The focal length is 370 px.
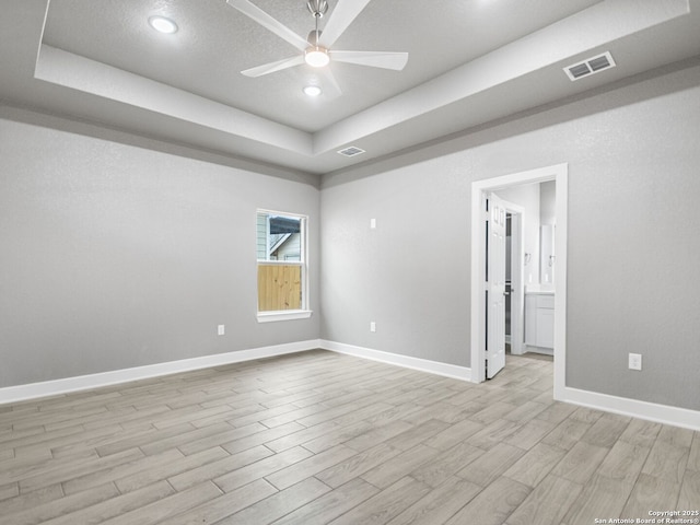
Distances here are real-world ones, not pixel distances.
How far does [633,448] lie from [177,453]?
2.94m

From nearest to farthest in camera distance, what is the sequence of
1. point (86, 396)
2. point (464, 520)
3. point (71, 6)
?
point (464, 520)
point (71, 6)
point (86, 396)

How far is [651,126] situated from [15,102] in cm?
546

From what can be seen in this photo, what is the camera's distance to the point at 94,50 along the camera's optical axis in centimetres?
310

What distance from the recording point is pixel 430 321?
4.43 meters

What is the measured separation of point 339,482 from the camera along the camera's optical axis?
2.04 m

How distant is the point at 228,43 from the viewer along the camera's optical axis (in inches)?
118

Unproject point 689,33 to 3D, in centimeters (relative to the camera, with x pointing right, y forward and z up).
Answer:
(224, 247, 151)

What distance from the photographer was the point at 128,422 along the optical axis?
2891 millimetres

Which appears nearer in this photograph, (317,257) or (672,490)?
(672,490)

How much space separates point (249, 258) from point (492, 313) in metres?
3.14

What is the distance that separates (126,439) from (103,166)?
2.76 metres

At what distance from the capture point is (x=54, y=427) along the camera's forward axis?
281cm

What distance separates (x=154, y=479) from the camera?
6.80 ft

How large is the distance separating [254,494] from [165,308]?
2.95 meters

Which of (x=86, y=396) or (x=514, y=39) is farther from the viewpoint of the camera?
(x=86, y=396)

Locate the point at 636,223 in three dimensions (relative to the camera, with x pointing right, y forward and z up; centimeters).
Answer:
(229, 300, 31)

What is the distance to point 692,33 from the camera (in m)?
2.47

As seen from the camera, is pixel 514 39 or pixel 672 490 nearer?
pixel 672 490

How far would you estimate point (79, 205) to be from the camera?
12.3 feet

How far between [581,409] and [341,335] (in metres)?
3.17

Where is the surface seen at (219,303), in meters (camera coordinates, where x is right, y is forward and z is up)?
(-1.66, 4.75, -0.52)

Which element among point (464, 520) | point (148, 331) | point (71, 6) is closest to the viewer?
point (464, 520)
